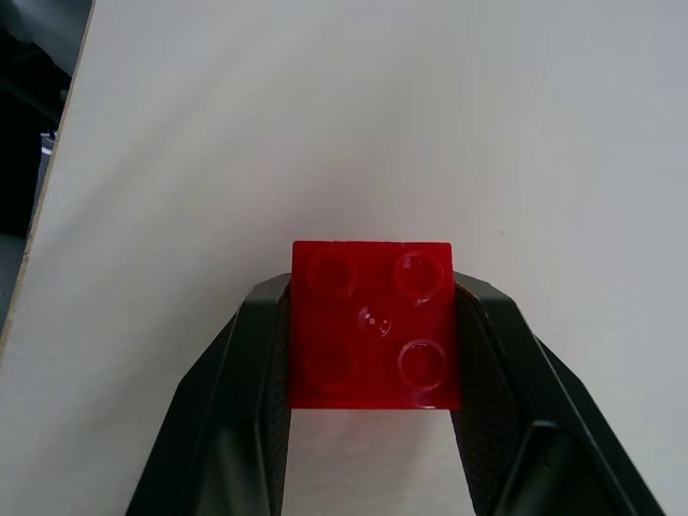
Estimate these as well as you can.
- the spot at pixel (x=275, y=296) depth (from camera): 7.8 centimetres
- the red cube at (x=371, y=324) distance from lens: 7.9 centimetres
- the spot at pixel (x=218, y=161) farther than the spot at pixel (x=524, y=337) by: 5.9 centimetres
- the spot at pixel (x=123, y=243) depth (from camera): 11.6 centimetres
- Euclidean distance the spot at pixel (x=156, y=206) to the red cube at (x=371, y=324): 7.6 centimetres
